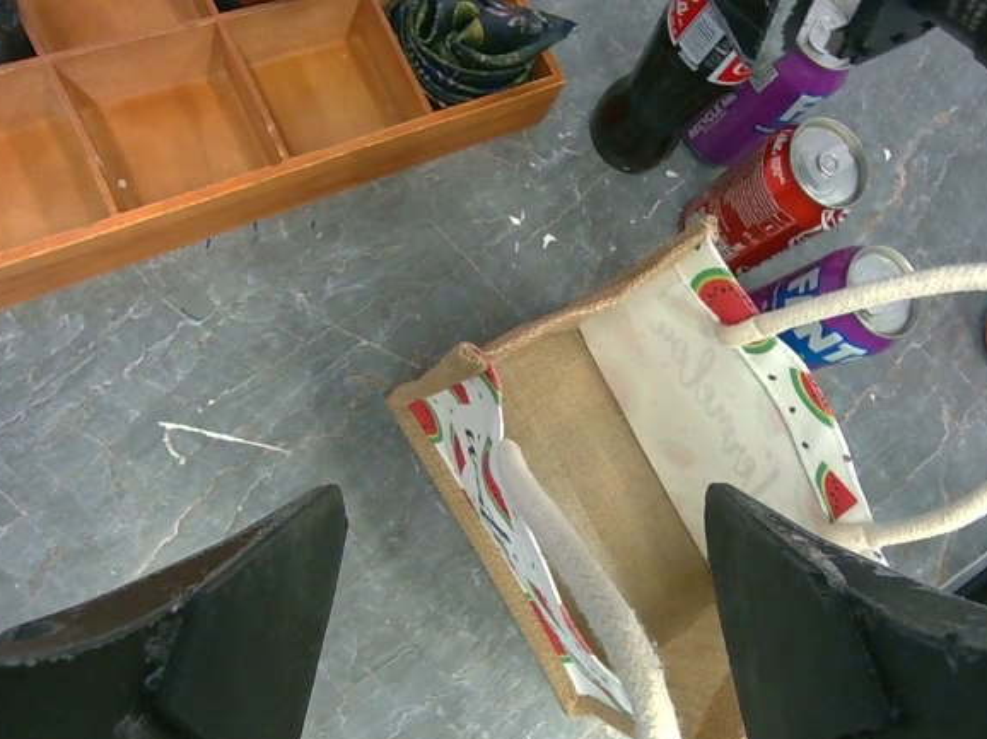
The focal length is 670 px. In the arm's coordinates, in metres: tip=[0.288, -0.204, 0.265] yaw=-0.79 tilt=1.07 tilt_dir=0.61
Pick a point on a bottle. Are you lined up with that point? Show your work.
Bottle: pixel (689, 67)
Where the gripper would land, going straight down: (395, 510)
Error right in the picture: about 0.135 m
Error up in the picture: about 0.232 m
Picture right, in the arm's axes = (cos(yaw), sin(yaw)) = (cos(-0.79), sin(-0.79)) = (0.704, -0.710)
Picture up, in the arm's axes = (-sin(yaw), cos(yaw)) = (0.710, 0.704)
Move = error right * picture right + error up * picture up = 0.135 * (0.704, -0.710) + 0.232 * (0.710, 0.704) = (0.260, 0.067) m
Target = tip + move = (0.288, -0.204) + (0.260, 0.067) = (0.548, -0.137) m
Length of the move = sqrt(0.260^2 + 0.067^2) = 0.268 m
Lined up (within 0.02 m)? 0.268 >= 0.02, so no
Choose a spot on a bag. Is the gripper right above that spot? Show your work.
Bag: pixel (636, 401)
Where the gripper would land, going straight down: (395, 510)
Error right in the picture: about 0.143 m
Error up in the picture: about 0.066 m
Picture right, in the arm's axes = (cos(yaw), sin(yaw)) = (cos(-0.79), sin(-0.79)) = (0.704, -0.710)
Picture up, in the arm's axes = (-sin(yaw), cos(yaw)) = (0.710, 0.704)
Move = error right * picture right + error up * picture up = 0.143 * (0.704, -0.710) + 0.066 * (0.710, 0.704) = (0.148, -0.055) m
Target = tip + move = (0.288, -0.204) + (0.148, -0.055) = (0.436, -0.259) m
Length of the move = sqrt(0.148^2 + (-0.055)^2) = 0.158 m
Lined up (within 0.02 m)? 0.158 >= 0.02, so no
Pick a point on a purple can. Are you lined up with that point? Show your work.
Purple can: pixel (777, 98)
Where the gripper would land, going straight down: (395, 510)
Error right in the picture: about 0.212 m
Error up in the picture: about 0.246 m
Picture right, in the arm's axes = (cos(yaw), sin(yaw)) = (cos(-0.79), sin(-0.79)) = (0.704, -0.710)
Picture up, in the arm's axes = (-sin(yaw), cos(yaw)) = (0.710, 0.704)
Move = error right * picture right + error up * picture up = 0.212 * (0.704, -0.710) + 0.246 * (0.710, 0.704) = (0.324, 0.023) m
Target = tip + move = (0.288, -0.204) + (0.324, 0.023) = (0.612, -0.181) m
Length of the move = sqrt(0.324^2 + 0.023^2) = 0.325 m
Lined up (within 0.02 m)? 0.325 >= 0.02, so no
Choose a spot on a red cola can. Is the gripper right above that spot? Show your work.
Red cola can: pixel (796, 188)
Where the gripper would land, going straight down: (395, 510)
Error right in the picture: about 0.199 m
Error up in the picture: about 0.173 m
Picture right, in the arm's axes = (cos(yaw), sin(yaw)) = (cos(-0.79), sin(-0.79)) = (0.704, -0.710)
Picture up, in the arm's axes = (-sin(yaw), cos(yaw)) = (0.710, 0.704)
Move = error right * picture right + error up * picture up = 0.199 * (0.704, -0.710) + 0.173 * (0.710, 0.704) = (0.263, -0.019) m
Target = tip + move = (0.288, -0.204) + (0.263, -0.019) = (0.551, -0.223) m
Length of the move = sqrt(0.263^2 + (-0.019)^2) = 0.264 m
Lined up (within 0.02 m)? 0.264 >= 0.02, so no
